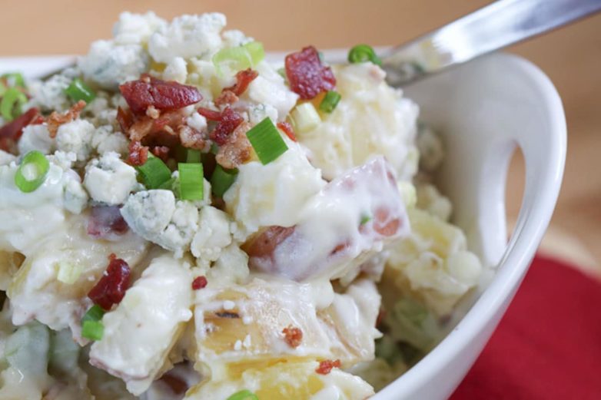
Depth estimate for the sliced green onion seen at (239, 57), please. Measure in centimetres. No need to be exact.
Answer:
26
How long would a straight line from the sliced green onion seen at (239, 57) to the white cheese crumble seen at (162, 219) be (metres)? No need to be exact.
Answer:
0.05
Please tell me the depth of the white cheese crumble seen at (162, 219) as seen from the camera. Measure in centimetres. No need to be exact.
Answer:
23
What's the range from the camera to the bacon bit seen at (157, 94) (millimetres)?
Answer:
244
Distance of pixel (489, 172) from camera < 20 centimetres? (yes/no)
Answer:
no
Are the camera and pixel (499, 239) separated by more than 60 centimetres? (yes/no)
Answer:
no
